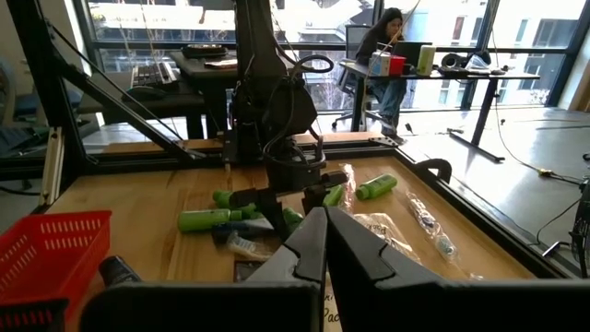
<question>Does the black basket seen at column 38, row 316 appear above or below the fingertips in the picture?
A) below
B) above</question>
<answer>A) below</answer>
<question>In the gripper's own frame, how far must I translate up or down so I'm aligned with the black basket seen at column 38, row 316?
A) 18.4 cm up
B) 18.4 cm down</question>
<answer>B) 18.4 cm down</answer>
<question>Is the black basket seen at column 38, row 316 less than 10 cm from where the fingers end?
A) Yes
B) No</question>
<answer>B) No</answer>
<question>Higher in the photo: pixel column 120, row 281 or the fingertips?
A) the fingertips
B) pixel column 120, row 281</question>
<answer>A) the fingertips</answer>
